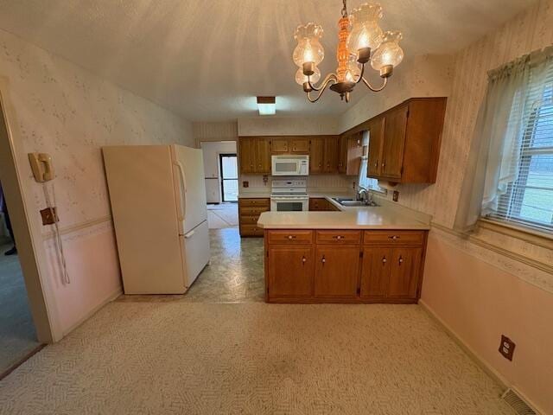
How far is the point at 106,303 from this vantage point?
2.45 metres

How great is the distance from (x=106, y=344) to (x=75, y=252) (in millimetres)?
894

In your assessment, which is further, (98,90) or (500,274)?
(98,90)

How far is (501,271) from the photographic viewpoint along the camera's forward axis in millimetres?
1531

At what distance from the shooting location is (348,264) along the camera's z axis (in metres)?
2.33

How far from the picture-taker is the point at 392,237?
2.26m

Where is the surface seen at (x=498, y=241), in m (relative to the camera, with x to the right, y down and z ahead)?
(1.55, 0.24, 1.56)

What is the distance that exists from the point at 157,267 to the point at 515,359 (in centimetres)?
315

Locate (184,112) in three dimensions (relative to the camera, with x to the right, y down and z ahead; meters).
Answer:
(-1.72, -1.76, 4.16)

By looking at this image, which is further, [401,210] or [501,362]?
[401,210]

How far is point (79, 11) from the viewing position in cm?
140

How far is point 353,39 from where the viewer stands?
1.04 meters

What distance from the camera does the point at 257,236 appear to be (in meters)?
4.67

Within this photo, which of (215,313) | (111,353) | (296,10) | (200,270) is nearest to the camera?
(296,10)

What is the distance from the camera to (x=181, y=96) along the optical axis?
124 inches

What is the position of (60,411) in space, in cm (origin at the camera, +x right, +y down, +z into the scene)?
(-134, 127, 139)

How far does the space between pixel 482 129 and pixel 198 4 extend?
2.05m

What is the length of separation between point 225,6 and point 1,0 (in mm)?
1299

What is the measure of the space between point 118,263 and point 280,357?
84.1 inches

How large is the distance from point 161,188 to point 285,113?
2.88 m

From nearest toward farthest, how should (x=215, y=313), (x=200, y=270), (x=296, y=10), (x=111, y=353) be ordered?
(x=296, y=10), (x=111, y=353), (x=215, y=313), (x=200, y=270)

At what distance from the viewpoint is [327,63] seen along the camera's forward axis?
84.7 inches

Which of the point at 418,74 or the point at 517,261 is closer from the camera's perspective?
the point at 517,261
